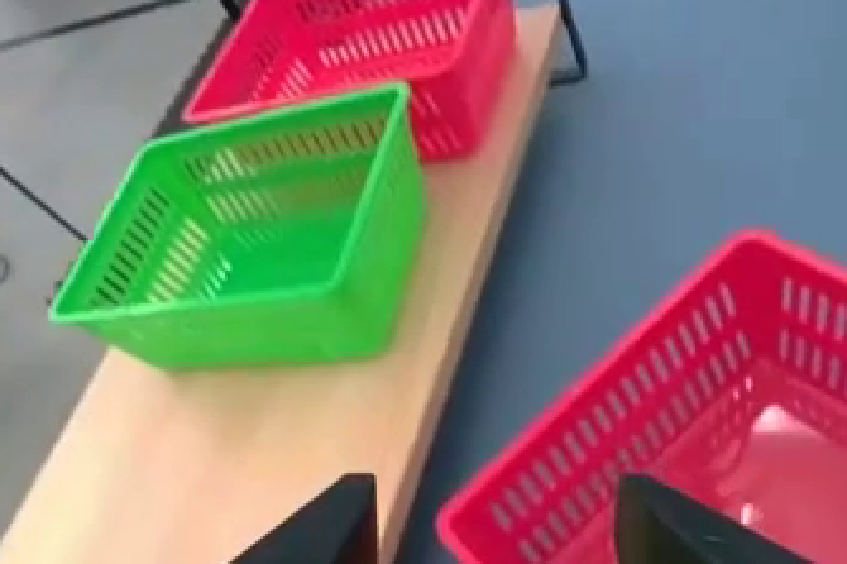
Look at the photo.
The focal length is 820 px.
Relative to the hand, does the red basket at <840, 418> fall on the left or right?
My answer: right.
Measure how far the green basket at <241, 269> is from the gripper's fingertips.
The fingertips are 0.334 m from the green basket at <241, 269>.
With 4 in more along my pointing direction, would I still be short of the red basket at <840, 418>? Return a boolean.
true
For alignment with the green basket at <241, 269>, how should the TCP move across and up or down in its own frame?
The in-plane displacement from the gripper axis to the green basket at <241, 269> amounts to 0.104 m to the left and 0.034 m down.
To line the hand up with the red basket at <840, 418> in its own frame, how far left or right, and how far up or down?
The in-plane displacement from the gripper axis to the red basket at <840, 418> amounts to 0.139 m to the right and 0.058 m down.
